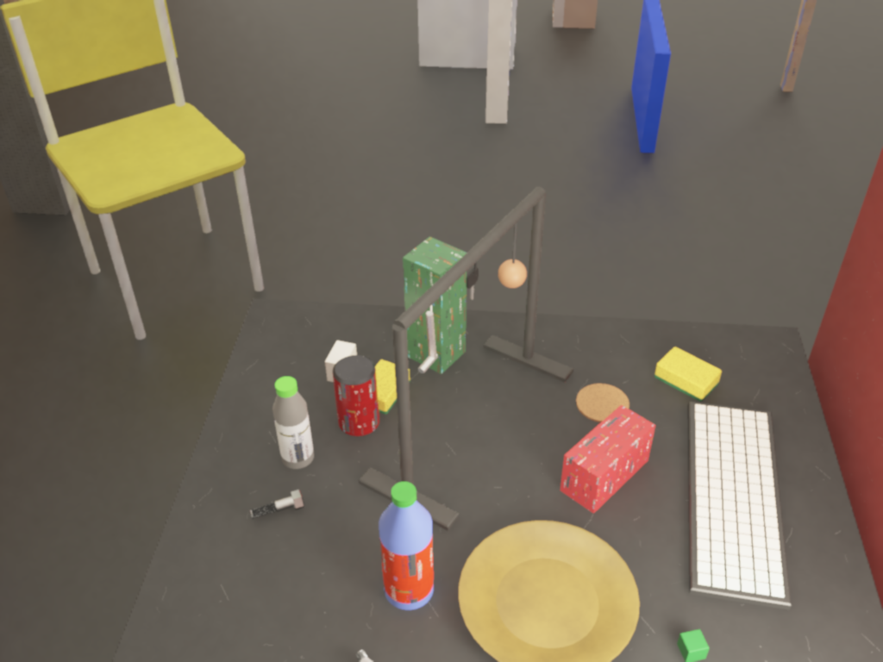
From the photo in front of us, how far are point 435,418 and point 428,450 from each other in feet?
0.226

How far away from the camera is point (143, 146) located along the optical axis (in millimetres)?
2574

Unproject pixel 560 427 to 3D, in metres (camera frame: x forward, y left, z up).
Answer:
(1.474, -0.190, -0.154)

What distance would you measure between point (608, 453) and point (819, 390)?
543mm

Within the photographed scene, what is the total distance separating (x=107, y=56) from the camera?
2556 millimetres

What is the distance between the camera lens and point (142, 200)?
7.905 ft

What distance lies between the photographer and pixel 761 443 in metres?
1.423

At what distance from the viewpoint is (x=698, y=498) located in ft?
4.407

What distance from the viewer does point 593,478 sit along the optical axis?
1.303 metres

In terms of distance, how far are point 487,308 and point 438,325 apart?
1.264 metres

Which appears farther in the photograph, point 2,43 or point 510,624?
point 2,43

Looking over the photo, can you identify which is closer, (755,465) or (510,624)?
(510,624)

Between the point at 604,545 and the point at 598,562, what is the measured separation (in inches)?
1.02

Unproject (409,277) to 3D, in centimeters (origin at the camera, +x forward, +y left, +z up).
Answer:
(147.7, 5.2, 8.6)

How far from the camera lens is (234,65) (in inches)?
157.62

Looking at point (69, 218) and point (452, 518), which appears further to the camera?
point (69, 218)

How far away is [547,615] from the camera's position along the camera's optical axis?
1216 mm
